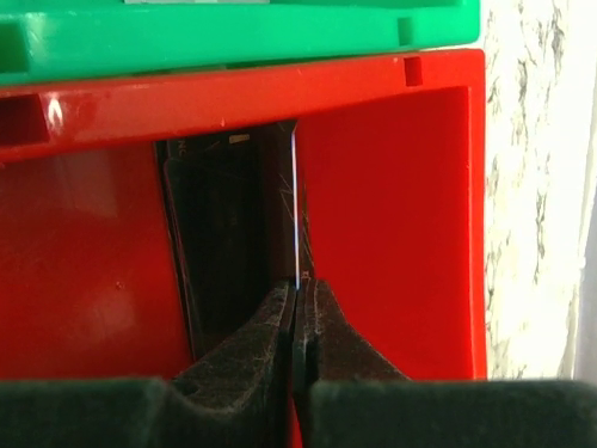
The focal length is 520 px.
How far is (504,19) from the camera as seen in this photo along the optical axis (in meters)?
0.298

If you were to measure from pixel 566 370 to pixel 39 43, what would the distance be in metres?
0.481

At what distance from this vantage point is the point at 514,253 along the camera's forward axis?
34.3 cm

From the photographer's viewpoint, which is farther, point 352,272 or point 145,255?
point 352,272

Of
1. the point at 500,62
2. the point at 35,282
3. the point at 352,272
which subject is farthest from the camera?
the point at 500,62

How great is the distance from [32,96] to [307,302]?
0.069 m

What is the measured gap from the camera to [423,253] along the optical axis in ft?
0.557

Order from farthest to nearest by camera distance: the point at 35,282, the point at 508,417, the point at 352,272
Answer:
the point at 352,272
the point at 35,282
the point at 508,417

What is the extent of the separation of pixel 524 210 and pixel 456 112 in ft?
0.749

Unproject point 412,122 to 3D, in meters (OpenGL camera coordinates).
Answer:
(0.036, 0.031, -0.159)

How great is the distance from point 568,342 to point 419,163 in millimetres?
360

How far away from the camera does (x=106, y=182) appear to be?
0.157 m

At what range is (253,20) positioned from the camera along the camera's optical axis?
95mm

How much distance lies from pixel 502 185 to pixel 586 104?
14.0 cm

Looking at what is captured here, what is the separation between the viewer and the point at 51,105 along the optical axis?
7.4 cm

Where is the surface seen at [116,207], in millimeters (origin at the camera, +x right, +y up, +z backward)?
(-55, 5, -160)

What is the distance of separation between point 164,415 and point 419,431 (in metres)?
0.016

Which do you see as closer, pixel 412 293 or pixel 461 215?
pixel 461 215

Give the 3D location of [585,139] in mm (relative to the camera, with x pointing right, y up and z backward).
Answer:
(231, 68, -402)

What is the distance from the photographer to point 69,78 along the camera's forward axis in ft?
0.251

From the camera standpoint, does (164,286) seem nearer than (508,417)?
No

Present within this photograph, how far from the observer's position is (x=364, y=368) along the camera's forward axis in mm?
80

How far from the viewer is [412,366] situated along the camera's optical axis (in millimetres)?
184
